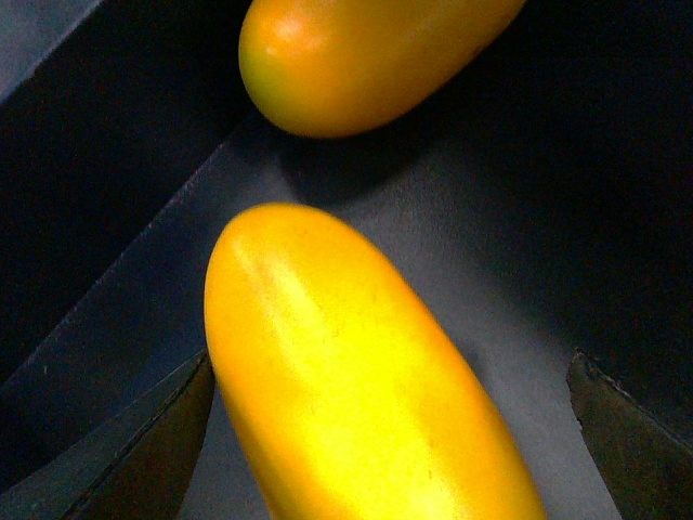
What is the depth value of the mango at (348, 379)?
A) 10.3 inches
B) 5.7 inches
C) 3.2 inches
C)
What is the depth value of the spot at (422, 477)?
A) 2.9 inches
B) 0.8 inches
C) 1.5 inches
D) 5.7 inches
A)
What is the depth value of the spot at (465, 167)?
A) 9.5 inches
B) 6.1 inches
B)
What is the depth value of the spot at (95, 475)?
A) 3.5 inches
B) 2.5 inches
B)
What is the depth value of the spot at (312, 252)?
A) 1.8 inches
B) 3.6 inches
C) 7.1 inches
B)
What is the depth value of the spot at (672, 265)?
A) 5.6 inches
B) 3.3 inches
A)
